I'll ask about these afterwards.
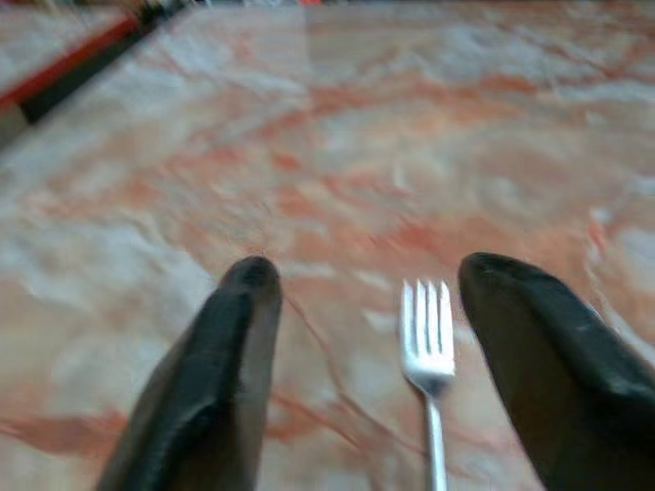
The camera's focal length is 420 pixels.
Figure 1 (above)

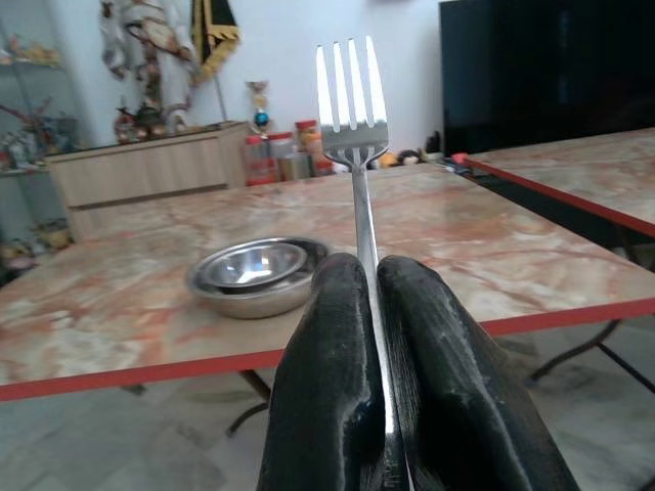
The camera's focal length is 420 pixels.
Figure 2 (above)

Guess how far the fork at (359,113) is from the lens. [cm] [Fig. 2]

Approx. 14.8 cm

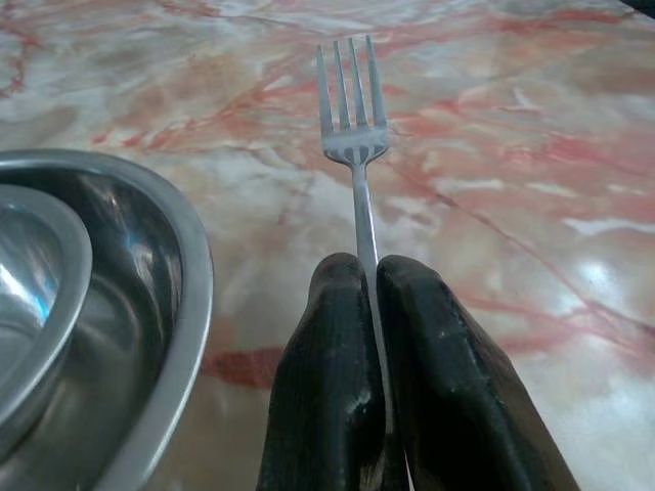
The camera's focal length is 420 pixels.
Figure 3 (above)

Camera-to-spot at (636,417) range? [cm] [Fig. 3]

Approx. 12.4 cm

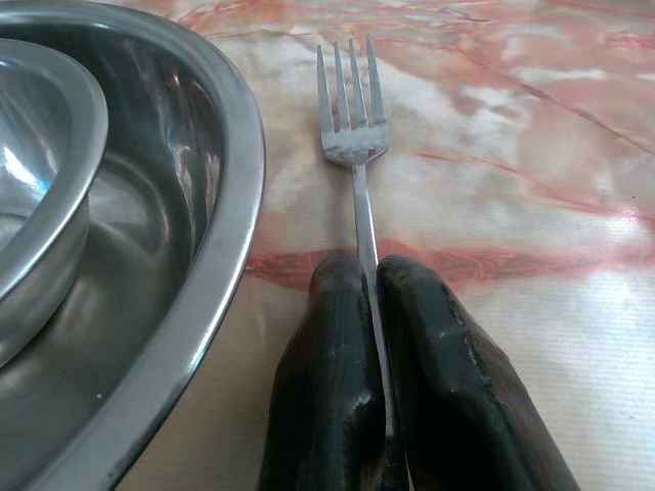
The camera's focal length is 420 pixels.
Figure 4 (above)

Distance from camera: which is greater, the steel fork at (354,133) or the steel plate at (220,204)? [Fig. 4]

The steel fork

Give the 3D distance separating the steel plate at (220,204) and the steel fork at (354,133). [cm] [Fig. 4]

Approx. 8.5 cm

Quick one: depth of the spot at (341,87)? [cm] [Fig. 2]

Approx. 15.4 cm

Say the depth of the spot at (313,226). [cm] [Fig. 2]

Approx. 76.2 cm

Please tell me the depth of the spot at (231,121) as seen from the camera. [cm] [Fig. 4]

Approx. 9.1 cm

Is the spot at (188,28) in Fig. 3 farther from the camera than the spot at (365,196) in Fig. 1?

Yes

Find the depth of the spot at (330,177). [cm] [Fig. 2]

Approx. 118.9 cm

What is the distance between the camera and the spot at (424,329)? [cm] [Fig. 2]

Approx. 6.7 cm

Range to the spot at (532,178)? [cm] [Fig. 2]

Approx. 87.9 cm

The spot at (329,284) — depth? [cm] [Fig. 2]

Approx. 8.0 cm

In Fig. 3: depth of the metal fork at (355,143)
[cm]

Approx. 15.1 cm

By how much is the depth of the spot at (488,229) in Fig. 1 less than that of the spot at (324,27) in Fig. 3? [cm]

14.1 cm

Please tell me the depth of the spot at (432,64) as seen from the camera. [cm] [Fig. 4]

Approx. 18.3 cm

